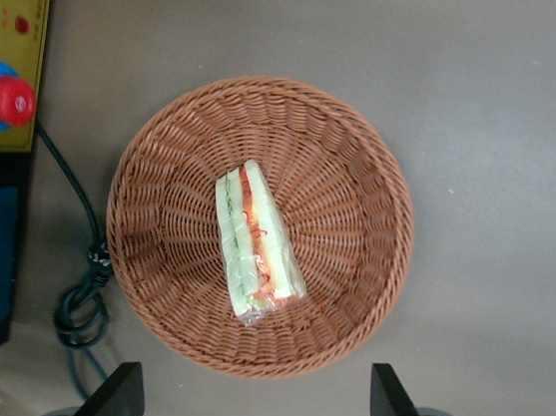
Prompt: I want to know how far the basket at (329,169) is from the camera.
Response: Roughly 39.1 cm from the viewpoint.

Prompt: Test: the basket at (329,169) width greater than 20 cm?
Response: Yes.

